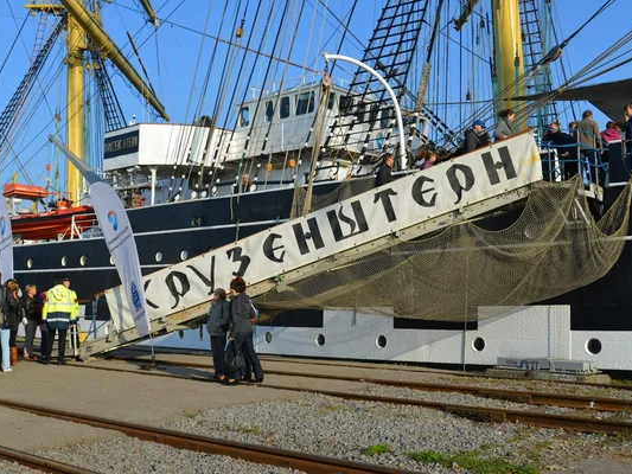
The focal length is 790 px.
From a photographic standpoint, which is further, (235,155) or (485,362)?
(235,155)

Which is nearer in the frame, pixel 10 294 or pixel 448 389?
pixel 448 389

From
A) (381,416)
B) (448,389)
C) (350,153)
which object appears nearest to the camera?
(381,416)

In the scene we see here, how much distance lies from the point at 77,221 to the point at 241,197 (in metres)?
7.25

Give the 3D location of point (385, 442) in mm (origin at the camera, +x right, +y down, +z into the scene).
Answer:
(566, 1665, 6388)

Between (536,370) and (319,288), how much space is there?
3317mm

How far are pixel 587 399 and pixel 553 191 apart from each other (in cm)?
290

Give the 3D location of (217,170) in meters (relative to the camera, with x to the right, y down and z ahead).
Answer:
(-2.33, -1.59, 18.77)

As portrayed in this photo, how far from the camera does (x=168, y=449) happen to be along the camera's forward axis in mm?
6306

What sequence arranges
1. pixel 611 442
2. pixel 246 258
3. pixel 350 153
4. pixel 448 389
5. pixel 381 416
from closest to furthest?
pixel 611 442 → pixel 381 416 → pixel 448 389 → pixel 246 258 → pixel 350 153

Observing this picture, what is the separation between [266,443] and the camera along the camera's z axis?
21.5 feet

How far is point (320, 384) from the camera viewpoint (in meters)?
9.91

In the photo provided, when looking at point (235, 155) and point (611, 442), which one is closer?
point (611, 442)

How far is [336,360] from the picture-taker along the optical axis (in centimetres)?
1297

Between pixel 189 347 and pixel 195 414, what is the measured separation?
7.72m

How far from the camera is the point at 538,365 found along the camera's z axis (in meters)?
10.2

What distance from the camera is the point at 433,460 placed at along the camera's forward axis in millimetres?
5691

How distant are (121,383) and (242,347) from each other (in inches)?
65.9

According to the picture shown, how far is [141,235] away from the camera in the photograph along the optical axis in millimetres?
16514

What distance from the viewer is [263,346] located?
14.2 m

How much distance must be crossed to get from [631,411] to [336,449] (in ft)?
10.4

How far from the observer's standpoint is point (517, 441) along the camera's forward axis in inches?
252

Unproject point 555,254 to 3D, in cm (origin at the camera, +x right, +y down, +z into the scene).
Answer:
(315, 23, 1033)
